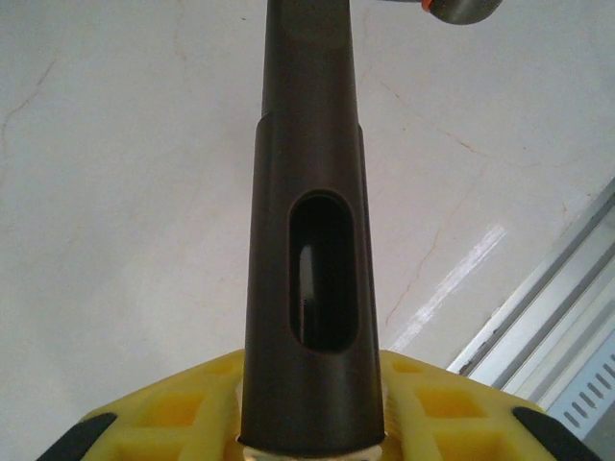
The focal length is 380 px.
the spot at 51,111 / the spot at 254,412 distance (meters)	0.348
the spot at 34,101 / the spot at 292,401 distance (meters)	0.364
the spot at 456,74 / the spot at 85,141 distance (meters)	0.329
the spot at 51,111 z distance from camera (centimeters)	31.3
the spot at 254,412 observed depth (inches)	2.5
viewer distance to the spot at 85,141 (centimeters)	31.3
